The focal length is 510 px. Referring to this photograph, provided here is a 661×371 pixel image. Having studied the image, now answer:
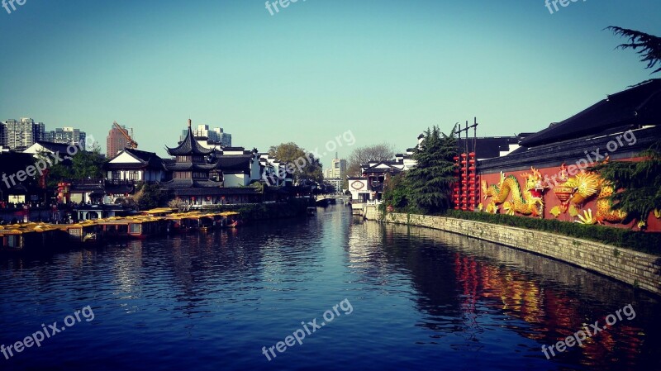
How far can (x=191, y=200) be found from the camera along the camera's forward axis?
75.8m

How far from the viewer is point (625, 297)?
23.8 meters

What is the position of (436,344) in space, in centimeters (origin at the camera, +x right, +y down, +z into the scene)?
(398, 594, 1895)

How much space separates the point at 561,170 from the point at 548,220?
361 cm

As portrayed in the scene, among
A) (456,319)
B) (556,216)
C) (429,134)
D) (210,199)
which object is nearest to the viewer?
(456,319)

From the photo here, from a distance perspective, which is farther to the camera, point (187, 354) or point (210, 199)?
point (210, 199)

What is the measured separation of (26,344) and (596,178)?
99.7 ft

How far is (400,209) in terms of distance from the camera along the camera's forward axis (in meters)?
73.1

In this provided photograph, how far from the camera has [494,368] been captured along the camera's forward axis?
16391 mm

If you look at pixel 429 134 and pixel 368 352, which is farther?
pixel 429 134

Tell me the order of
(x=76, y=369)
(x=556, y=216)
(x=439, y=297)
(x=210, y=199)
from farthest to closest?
(x=210, y=199) > (x=556, y=216) > (x=439, y=297) > (x=76, y=369)

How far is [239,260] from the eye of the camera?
38625 millimetres

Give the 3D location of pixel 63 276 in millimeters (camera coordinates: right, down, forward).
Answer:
(-16910, 5750, 32000)

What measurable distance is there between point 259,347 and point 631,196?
58.9 ft

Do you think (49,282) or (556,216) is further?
(556,216)

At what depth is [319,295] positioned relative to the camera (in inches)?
1048

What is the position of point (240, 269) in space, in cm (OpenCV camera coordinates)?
(-613, 576, 3459)

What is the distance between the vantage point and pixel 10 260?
1500 inches

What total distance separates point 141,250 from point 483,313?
31.6m

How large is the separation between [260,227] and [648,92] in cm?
4613

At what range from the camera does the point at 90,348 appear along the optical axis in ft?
61.7

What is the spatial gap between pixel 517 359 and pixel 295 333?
8.37 meters

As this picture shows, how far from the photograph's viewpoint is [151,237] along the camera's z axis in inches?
2138
